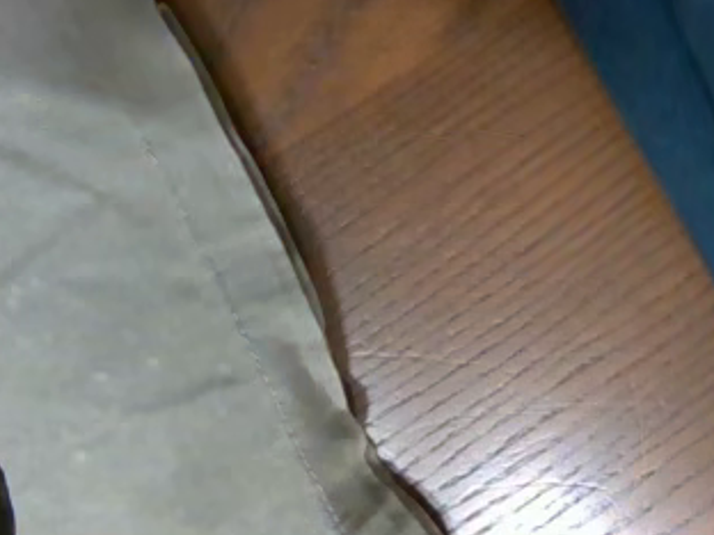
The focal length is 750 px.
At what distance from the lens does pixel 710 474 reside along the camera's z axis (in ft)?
0.64

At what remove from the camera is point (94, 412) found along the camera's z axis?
0.641 feet

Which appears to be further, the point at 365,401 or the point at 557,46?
the point at 365,401

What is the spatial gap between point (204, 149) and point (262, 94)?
1.9 centimetres

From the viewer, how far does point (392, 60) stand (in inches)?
6.80

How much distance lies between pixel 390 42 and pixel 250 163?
0.04m

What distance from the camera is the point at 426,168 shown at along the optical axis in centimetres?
17.8

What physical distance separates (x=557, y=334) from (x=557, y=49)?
2.75 inches

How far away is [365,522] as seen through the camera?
0.656 feet

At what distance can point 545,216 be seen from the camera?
7.09 inches

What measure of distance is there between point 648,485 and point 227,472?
0.11 metres

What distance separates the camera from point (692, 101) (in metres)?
0.16

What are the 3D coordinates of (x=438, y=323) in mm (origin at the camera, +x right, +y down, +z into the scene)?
(21, 14, 187)

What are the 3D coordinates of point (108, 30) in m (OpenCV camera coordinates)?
(-0.058, -0.056, 0.173)

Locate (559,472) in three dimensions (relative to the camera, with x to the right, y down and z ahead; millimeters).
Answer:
(53, 54, 195)

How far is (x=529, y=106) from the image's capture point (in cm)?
17.4

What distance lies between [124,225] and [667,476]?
154 mm

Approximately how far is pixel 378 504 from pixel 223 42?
12.4 centimetres

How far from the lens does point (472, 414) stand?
0.19 meters
